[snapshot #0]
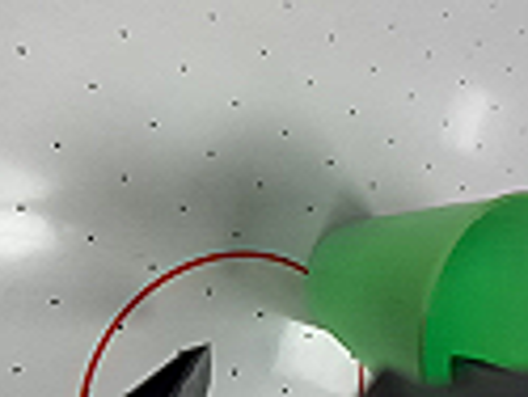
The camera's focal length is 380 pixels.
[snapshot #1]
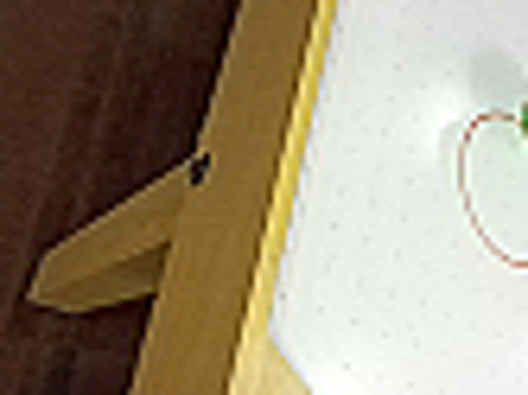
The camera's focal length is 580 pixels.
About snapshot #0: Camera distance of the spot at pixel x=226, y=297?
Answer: 0.17m
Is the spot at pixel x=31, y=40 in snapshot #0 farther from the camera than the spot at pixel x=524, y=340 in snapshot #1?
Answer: No
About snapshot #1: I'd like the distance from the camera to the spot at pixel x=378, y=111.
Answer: 0.39m
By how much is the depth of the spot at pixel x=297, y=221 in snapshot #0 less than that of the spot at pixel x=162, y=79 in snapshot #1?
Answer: 1.02m
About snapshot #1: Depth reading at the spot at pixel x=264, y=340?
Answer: 0.30m
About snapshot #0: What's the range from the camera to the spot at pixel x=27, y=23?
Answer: 0.14m
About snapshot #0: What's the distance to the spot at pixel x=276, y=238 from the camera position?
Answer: 0.17m
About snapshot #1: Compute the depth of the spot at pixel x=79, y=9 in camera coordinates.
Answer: 1.15m
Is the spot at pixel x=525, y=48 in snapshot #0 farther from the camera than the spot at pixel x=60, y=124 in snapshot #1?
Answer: No
